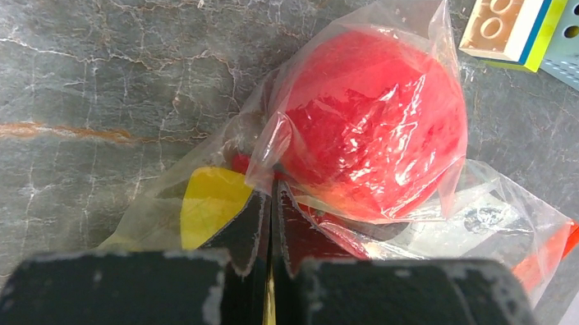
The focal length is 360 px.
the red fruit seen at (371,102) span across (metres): 0.07
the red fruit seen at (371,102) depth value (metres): 0.12
